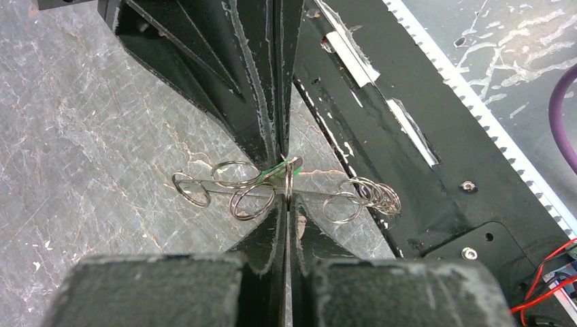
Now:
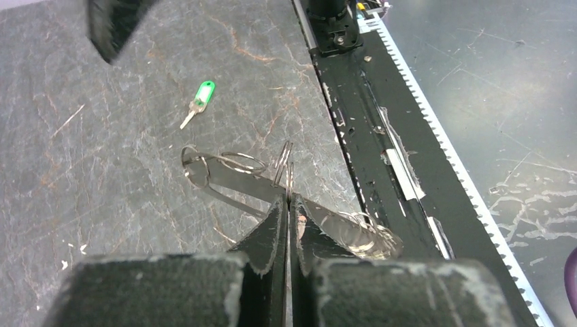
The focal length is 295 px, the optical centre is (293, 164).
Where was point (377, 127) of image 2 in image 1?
[310, 10]
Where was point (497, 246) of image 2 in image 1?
[470, 108]
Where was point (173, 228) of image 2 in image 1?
[125, 198]
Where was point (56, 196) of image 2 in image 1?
[2, 203]
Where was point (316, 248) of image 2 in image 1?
on the gripper
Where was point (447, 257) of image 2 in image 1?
[415, 139]
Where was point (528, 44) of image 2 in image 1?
out of view
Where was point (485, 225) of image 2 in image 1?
[454, 88]
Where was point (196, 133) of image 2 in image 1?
[115, 88]
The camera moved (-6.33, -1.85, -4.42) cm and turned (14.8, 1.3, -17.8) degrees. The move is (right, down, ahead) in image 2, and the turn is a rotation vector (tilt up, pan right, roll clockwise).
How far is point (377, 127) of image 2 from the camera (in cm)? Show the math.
In image 1: (310, 10)
Lens distortion: small
Corrected for the turn = (310, 10) rotated by (-14.8, -1.3, 17.8) degrees = (333, 106)
Parallax in x = 333 - 377 = -44 px
Pixels from centre = 333 - 293 = 40 px
Depth = (focal length · move right - pixels from centre · move ahead) / parallax = (295 · (-6.33) - 40 · (-4.42)) / (-44) = (-1867.35 - (-176.8)) / (-44) = -1690.55 / (-44) = 38.4 cm
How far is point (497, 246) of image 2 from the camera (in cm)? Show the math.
In image 1: (470, 108)
Lens distortion: small
Corrected for the turn = (470, 108) rotated by (-14.8, -1.3, 17.8) degrees = (459, 239)
Parallax in x = 459 - 497 = -38 px
Pixels from centre = 459 - 293 = 166 px
Depth = (focal length · move right - pixels from centre · move ahead) / parallax = (295 · (-6.33) - 166 · (-4.42)) / (-38) = (-1867.35 - (-733.72)) / (-38) = -1133.63 / (-38) = 29.8 cm
